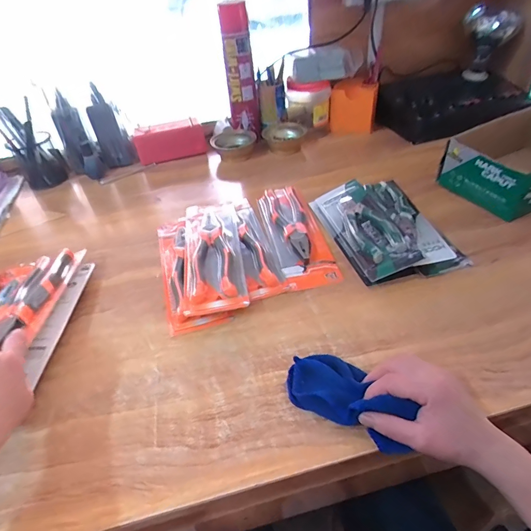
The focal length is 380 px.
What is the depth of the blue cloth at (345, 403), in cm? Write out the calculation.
Edge pixels: (286, 382), (412, 449)
Actual span across the view ≈ 14.3 cm
Span in the image = √((412 - 286)² + (449 - 382)²) = 143 px
Distance = focal length × actual span / span in the image = 380 × 14.3 / 143 = 38.0 cm
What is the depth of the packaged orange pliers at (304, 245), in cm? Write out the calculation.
Edge pixels: (279, 188), (316, 287)
Actual span across the view ≈ 17.0 cm
Span in the image = √((316 - 279)² + (287 - 188)²) = 106 px
Distance = focal length × actual span / span in the image = 380 × 17.0 / 106 = 60.9 cm
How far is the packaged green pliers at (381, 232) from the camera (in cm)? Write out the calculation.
Edge pixels: (310, 203), (470, 264)
Actual span across the view ≈ 26.7 cm
Span in the image = √((470 - 310)² + (264 - 203)²) = 171 px
Distance = focal length × actual span / span in the image = 380 × 26.7 / 171 = 59.3 cm
